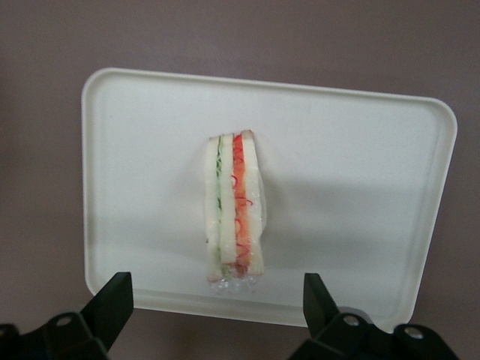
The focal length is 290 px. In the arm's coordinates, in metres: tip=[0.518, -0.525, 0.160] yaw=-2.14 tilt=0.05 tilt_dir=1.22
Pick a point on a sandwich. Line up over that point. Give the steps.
Sandwich: at (235, 211)
Where the gripper would land: (231, 229)
Error right in the picture ~ 0.003 m
Error up in the picture ~ 0.012 m
Picture right, in the arm's axes = (cos(yaw), sin(yaw)) = (cos(-2.14), sin(-2.14)) = (-0.539, -0.842)
Picture up, in the arm's axes = (-sin(yaw), cos(yaw)) = (0.842, -0.539)
Move = error right * picture right + error up * picture up = 0.003 * (-0.539, -0.842) + 0.012 * (0.842, -0.539) = (0.008, -0.009) m
Target = tip + move = (0.518, -0.525) + (0.008, -0.009) = (0.526, -0.534) m
Distance to move = sqrt(0.008**2 + (-0.009)**2) = 0.012 m
Lined up before the move (within 0.02 m)? 0.012 < 0.02, so yes
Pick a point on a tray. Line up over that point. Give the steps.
Tray: at (352, 188)
Where the gripper would land: (231, 229)
Error right in the picture ~ 0.124 m
Error up in the picture ~ 0.019 m
Picture right, in the arm's axes = (cos(yaw), sin(yaw)) = (cos(-2.14), sin(-2.14)) = (-0.539, -0.842)
Picture up, in the arm's axes = (-sin(yaw), cos(yaw)) = (0.842, -0.539)
Move = error right * picture right + error up * picture up = 0.124 * (-0.539, -0.842) + 0.019 * (0.842, -0.539) = (-0.051, -0.115) m
Target = tip + move = (0.518, -0.525) + (-0.051, -0.115) = (0.467, -0.640) m
Distance to move = sqrt((-0.051)**2 + (-0.115)**2) = 0.126 m
Lined up before the move (within 0.02 m)? 0.126 >= 0.02, so no
